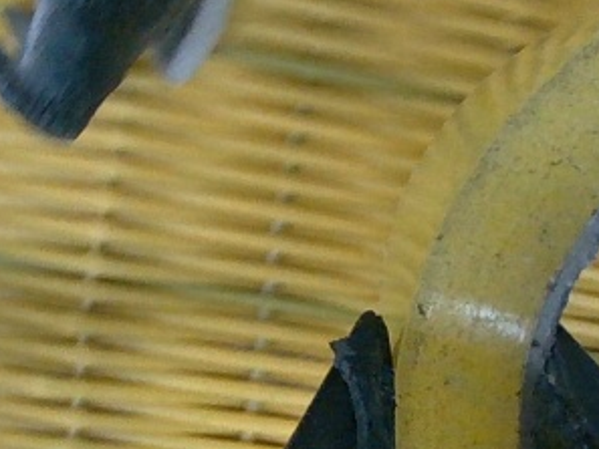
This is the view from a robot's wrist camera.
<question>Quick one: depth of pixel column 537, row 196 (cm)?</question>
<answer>It's 8.5 centimetres away.</answer>
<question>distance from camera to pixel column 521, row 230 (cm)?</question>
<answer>Depth: 8.5 centimetres.</answer>
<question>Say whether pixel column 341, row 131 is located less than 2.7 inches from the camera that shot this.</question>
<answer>no</answer>
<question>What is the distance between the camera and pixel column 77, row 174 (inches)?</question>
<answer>The camera is 5.8 inches from pixel column 77, row 174.</answer>
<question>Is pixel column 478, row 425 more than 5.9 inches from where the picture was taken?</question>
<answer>no</answer>
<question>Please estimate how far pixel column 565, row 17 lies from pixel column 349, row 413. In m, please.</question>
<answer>It comes to 0.099 metres.</answer>
